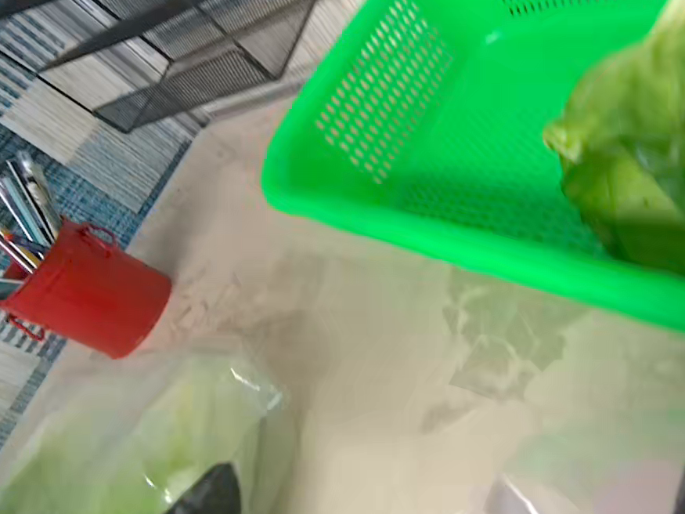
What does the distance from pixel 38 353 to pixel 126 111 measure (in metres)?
0.32

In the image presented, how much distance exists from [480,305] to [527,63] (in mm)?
195

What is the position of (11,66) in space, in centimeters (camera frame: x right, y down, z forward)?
(-41.4, -23.6, 77.4)

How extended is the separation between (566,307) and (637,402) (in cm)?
6.2

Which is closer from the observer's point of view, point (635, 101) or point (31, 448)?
point (635, 101)

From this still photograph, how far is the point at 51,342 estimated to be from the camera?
0.81 meters

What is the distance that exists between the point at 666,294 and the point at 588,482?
0.12 meters

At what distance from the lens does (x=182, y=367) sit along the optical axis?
362mm

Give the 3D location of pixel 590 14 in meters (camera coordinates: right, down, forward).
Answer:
(0.188, -0.172, 0.357)

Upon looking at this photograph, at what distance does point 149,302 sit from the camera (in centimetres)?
60.3

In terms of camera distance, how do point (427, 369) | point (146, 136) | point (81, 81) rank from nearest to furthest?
point (427, 369)
point (81, 81)
point (146, 136)

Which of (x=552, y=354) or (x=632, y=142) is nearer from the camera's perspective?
(x=632, y=142)

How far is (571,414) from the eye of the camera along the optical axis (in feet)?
0.82

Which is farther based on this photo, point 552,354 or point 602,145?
point 552,354

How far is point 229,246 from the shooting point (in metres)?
0.59

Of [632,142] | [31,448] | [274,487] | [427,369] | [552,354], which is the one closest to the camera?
[632,142]

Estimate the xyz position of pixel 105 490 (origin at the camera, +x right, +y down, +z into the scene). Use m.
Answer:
(-0.117, 0.111, 0.323)

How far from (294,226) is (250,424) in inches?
8.38

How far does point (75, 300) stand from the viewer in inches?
22.15

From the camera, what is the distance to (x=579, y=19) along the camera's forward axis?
1.202ft

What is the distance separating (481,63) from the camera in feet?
1.42

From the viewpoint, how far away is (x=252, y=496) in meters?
0.34

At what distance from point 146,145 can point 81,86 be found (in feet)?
0.36
